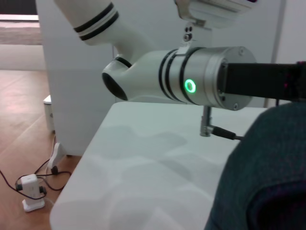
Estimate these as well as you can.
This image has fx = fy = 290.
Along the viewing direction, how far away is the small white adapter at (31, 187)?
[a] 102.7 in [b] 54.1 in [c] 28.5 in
[b] 54.1 in
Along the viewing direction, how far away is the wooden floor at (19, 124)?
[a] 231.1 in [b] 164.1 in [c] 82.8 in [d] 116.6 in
[c] 82.8 in
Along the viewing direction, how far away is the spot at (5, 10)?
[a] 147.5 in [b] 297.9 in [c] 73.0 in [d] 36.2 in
[a] 147.5 in
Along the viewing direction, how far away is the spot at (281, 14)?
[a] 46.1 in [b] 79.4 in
[a] 46.1 in
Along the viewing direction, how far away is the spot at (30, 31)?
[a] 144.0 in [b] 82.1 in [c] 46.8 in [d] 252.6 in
[a] 144.0 in
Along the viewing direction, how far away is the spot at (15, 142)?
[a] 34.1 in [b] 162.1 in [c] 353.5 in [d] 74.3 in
[d] 74.3 in
